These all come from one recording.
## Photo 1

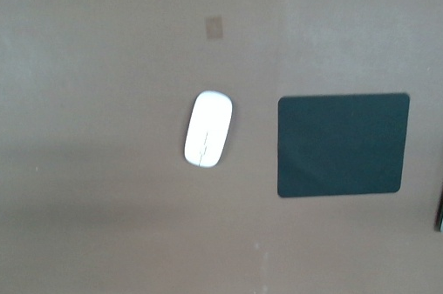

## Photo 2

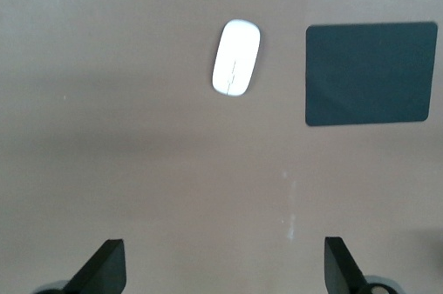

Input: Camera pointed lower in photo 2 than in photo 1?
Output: yes
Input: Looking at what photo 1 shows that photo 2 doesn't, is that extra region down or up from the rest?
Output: up
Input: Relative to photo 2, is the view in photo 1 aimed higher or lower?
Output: higher
